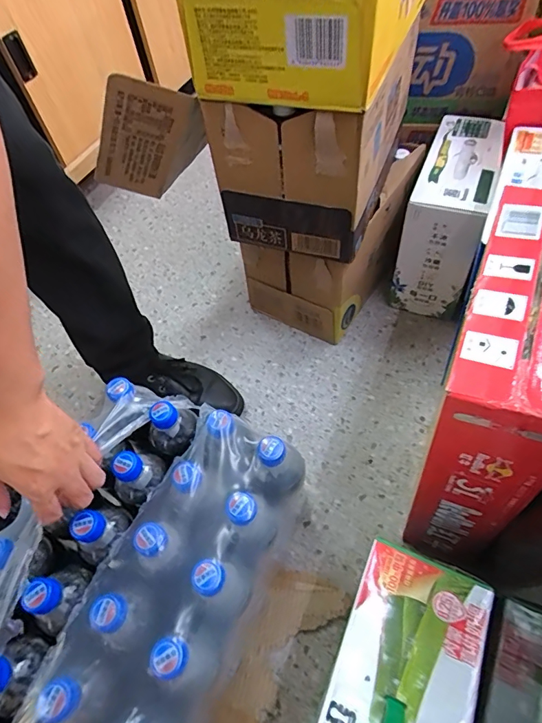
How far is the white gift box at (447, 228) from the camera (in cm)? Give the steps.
Edge pixels: (475, 117), (416, 314)
True size ~ 39.3 cm
Size in pixels = sqrt((475 - 416)**2 + (314 - 117)**2) = 206 px
Focal length ~ 430 px
Distance from the camera = focal length * true size / size in pixels = 430 * 39.3 / 206 = 82.0 cm
